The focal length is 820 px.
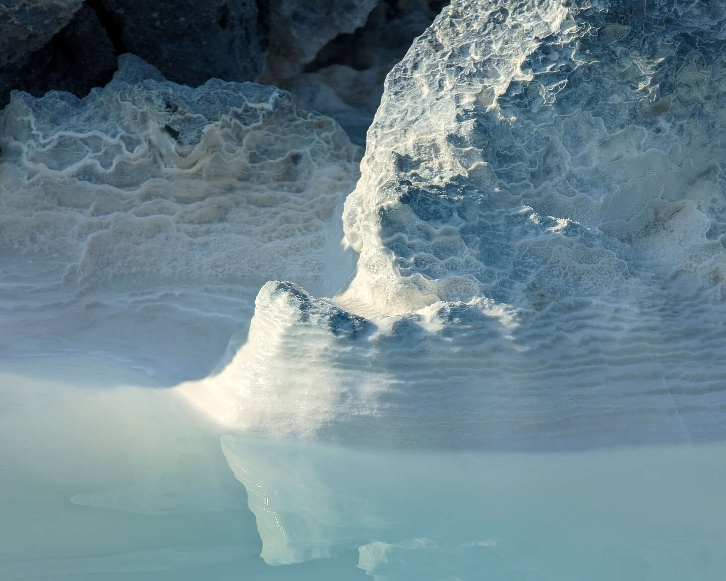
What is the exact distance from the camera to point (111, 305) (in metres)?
2.45

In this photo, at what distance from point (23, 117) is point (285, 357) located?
53.9 inches

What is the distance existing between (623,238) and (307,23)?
5.59 ft

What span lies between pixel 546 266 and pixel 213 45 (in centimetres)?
165

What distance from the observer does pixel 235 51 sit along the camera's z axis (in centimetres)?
314

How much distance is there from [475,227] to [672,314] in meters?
0.53

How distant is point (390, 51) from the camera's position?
3477mm

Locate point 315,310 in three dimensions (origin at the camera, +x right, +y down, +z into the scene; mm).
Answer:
(-112, 48, 1932)

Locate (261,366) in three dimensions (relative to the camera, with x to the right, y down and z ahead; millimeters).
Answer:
(-243, 183, 1969)

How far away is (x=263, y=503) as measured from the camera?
1.73 meters

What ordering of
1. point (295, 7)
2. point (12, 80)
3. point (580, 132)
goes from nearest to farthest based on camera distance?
point (580, 132), point (12, 80), point (295, 7)

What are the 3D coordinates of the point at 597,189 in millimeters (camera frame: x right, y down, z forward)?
(638, -275, 2225)

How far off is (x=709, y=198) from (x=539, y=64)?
1.93ft

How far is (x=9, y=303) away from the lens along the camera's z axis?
238 cm

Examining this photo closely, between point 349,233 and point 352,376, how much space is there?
623mm

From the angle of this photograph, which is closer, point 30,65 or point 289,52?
point 30,65

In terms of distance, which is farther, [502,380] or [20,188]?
[20,188]

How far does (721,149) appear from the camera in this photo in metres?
2.26

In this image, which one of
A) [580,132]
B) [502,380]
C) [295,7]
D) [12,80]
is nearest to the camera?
[502,380]

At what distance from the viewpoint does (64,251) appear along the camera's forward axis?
2.54 metres

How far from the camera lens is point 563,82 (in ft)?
7.33

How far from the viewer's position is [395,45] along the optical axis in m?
3.46

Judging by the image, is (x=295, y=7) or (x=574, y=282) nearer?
(x=574, y=282)
